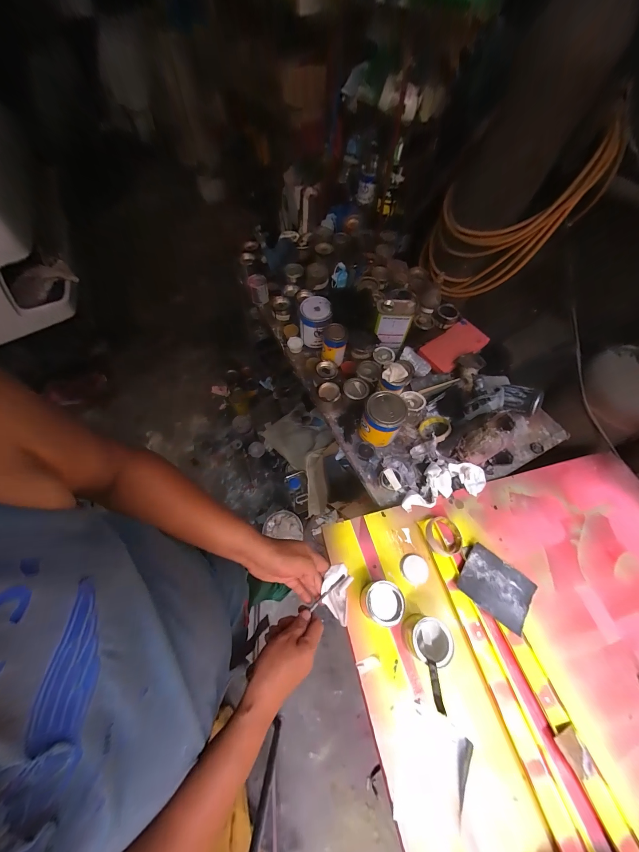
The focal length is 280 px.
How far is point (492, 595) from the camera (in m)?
0.595
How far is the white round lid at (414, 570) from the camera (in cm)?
61.1
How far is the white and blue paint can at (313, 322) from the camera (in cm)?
88.7
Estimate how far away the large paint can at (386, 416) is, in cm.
74.0
